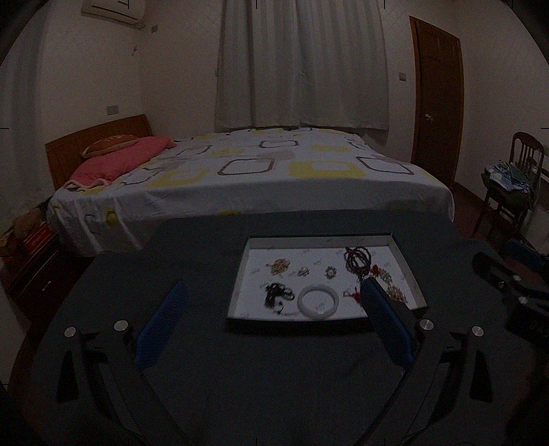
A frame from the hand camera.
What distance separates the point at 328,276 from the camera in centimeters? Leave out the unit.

38.2

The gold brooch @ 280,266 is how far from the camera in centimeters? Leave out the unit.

41.2

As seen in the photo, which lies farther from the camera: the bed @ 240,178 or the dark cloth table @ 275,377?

bed

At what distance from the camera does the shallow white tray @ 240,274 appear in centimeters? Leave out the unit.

38.3

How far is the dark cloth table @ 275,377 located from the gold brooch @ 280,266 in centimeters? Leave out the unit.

22.2

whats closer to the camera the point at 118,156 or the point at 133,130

point at 118,156

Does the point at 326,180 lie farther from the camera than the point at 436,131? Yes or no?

No.

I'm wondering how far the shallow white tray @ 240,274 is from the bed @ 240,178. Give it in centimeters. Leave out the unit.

39.6

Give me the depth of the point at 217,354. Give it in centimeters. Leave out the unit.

25.6

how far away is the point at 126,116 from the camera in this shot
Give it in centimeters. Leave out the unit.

151.9

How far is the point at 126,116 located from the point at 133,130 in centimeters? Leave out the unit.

18.1

